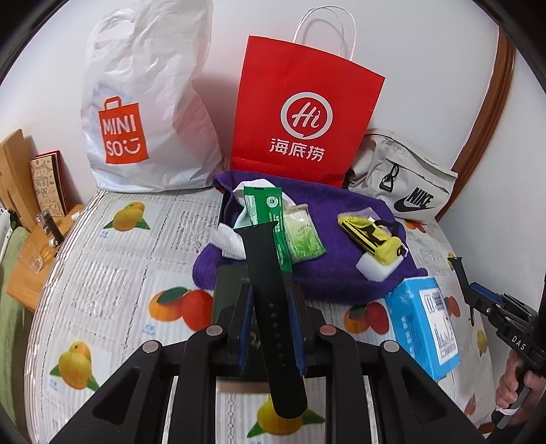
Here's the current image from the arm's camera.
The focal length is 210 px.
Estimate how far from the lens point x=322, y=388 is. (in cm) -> The camera is 18.9 cm from point x=322, y=388.
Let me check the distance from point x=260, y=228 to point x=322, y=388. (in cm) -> About 19.5 cm, straight-line.
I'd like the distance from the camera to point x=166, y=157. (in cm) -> Looks like 26.2 cm.
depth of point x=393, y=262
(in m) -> 0.289 m from the camera.
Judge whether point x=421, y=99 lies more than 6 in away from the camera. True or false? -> true
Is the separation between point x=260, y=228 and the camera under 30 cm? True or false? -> true
